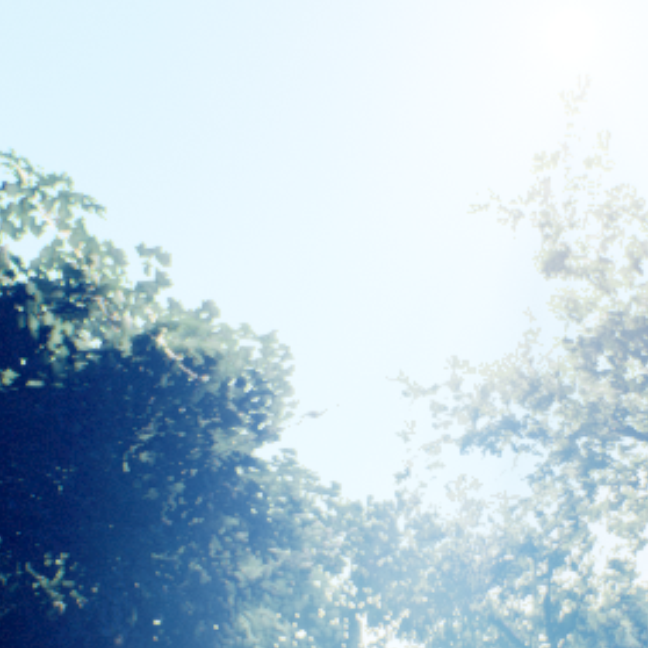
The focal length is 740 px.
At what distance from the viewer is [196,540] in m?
19.0

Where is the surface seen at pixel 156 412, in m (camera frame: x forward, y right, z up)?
(20.48, -4.18, -2.51)

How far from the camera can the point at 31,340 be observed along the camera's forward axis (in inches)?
777

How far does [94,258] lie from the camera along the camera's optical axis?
22.1 meters

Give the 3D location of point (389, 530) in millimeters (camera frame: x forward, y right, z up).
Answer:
(26687, 2461, -7762)

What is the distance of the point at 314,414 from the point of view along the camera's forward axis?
20.9m

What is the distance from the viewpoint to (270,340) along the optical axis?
2074 cm

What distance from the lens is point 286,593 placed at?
20093mm

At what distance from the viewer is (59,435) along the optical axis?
18.4 m

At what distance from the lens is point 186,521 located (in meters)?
19.1

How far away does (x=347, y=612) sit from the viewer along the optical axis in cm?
2597

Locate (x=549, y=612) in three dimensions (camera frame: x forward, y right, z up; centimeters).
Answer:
(3825, 1259, -1624)
